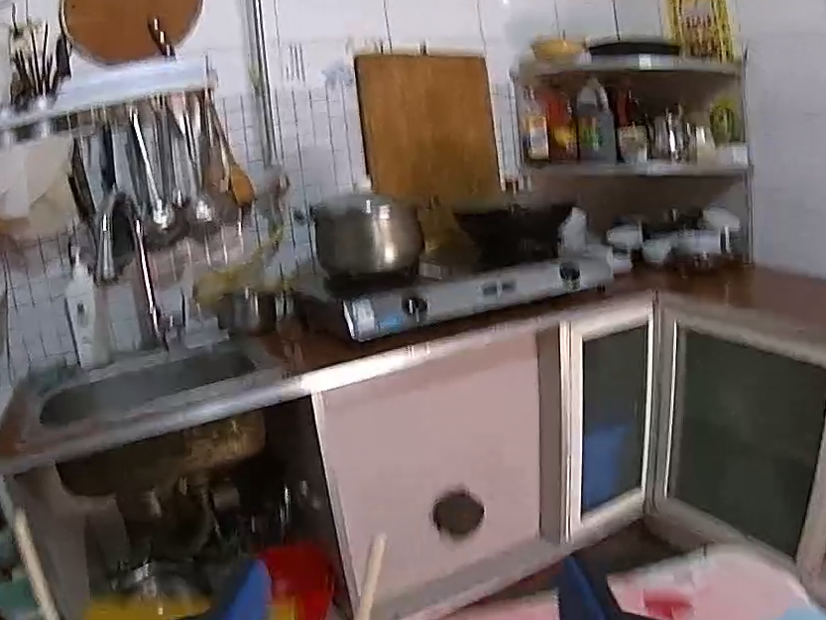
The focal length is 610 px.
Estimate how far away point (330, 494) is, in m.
1.19
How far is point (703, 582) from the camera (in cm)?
42.7
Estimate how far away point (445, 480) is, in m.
1.36
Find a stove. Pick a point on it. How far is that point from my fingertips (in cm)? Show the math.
Where the fingertips would meet: at (415, 570), depth ≈ 12.9 cm
Stove: at (361, 311), depth ≈ 117.1 cm
Ahead = object depth - fingertip depth = 117.1 - 12.9 = 104.2 cm
Right of the fingertips ≈ -9.5 cm
Down from the fingertips ≈ -20.9 cm
Straight-line distance = √(ahead² + right² + down²) = √(104.2² + (-9.5)² + (-20.9)²) = 106.7 cm
